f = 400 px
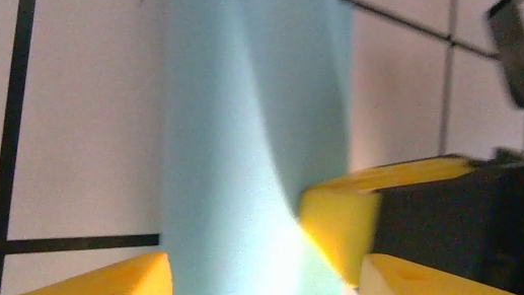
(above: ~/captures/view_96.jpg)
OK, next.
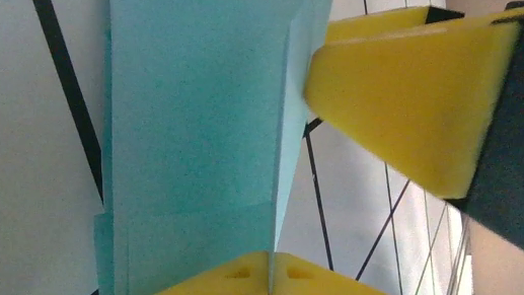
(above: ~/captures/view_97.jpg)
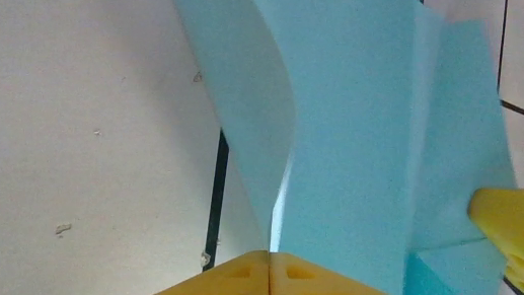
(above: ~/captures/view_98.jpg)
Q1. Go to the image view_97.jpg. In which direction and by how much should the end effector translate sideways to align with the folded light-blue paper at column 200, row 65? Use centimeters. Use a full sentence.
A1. Laterally, the folded light-blue paper at column 200, row 65 lies away from the gripper tips by 1.9 centimeters to the left.

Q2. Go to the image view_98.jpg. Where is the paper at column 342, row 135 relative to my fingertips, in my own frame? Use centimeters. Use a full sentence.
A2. The move that takes the tool tip to the paper at column 342, row 135, in its own frame, is 2.8 centimeters to the right, 0.6 centimeters up and 5.8 centimeters forward.

